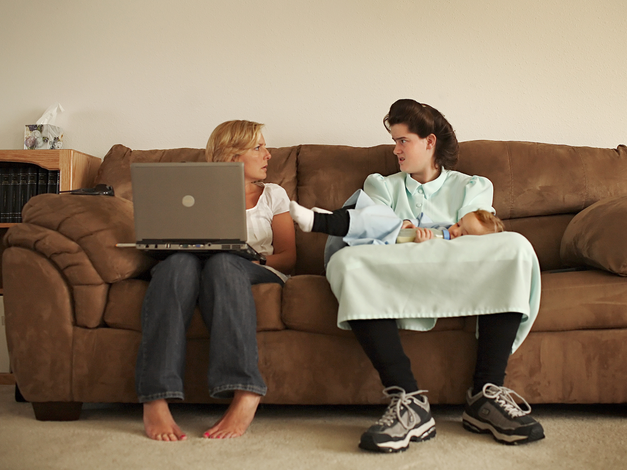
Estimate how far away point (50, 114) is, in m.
2.533
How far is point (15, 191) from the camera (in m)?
2.314
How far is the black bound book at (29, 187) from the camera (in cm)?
231.8
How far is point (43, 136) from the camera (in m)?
2.426
